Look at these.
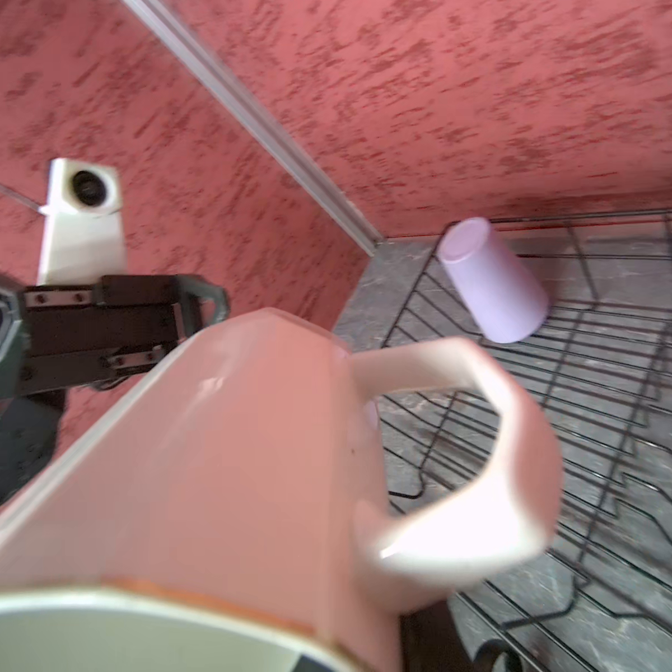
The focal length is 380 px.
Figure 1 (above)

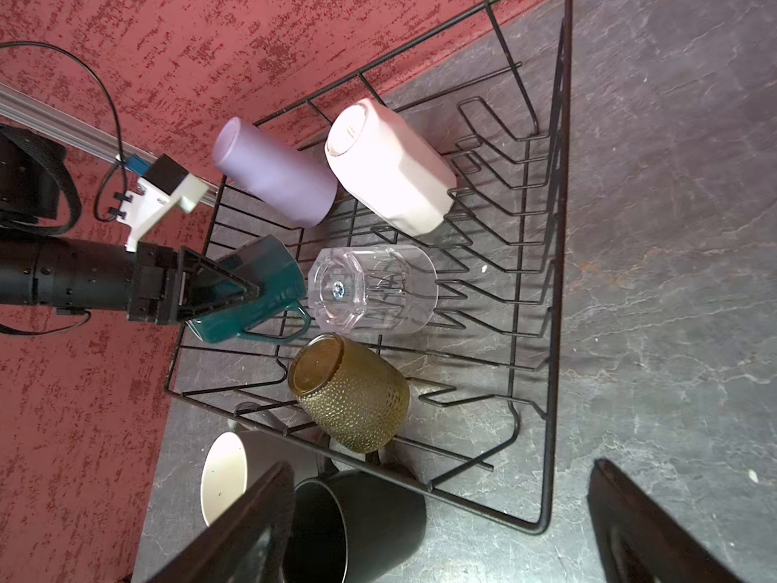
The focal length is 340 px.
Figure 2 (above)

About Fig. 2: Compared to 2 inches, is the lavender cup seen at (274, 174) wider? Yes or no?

Yes.

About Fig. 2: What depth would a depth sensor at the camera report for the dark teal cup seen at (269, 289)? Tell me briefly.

The camera is separated from the dark teal cup seen at (269, 289) by 14.4 inches.

